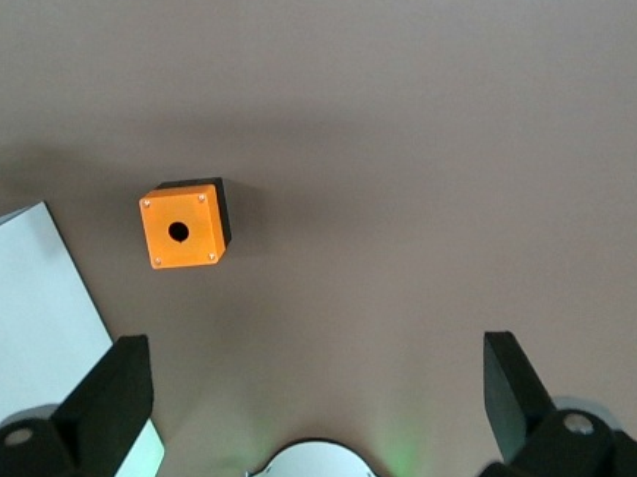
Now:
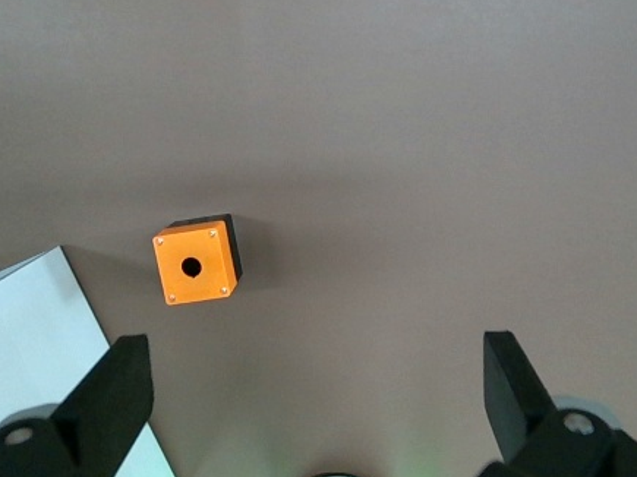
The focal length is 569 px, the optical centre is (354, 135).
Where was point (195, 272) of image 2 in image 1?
[182, 237]
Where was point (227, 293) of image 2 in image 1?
[215, 259]
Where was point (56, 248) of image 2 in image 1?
[39, 203]
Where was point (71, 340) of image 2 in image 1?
[53, 298]
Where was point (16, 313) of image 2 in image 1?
out of view
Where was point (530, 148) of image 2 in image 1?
[537, 126]
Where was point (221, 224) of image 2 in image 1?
[211, 188]
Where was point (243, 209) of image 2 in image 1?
[234, 173]
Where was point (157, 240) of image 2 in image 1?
[143, 203]
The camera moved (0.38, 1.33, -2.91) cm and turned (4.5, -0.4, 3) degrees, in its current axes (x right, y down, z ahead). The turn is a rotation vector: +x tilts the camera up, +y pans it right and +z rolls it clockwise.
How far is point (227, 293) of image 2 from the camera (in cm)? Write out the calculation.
Match in image 1: (215, 259)
Lens distortion: small
With the camera's turn undone = (215, 259) rotated by (-4.5, 0.4, -3) degrees = (224, 314)
Disparity in y = 314 − 293 = 21 px
Pixels from centre = 314 − 135 = 179 px
Depth = (focal length × move down − pixels from centre × move ahead) / disparity = (569 × 1.33 − 179 × (-2.91)) / 21 = (756.77 − (-520.89)) / 21 = 1277.66 / 21 = 60.8 cm
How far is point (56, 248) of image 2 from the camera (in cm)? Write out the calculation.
Match in image 1: (39, 203)
Lens distortion: small
With the camera's turn undone = (39, 203) rotated by (-4.5, 0.4, -3) degrees = (45, 265)
Disparity in y = 265 − 248 = 17 px
Pixels from centre = 265 − 135 = 130 px
Depth = (focal length × move down − pixels from centre × move ahead) / disparity = (569 × 1.33 − 130 × (-2.91)) / 17 = (756.77 − (-378.3)) / 17 = 1135.07 / 17 = 66.8 cm
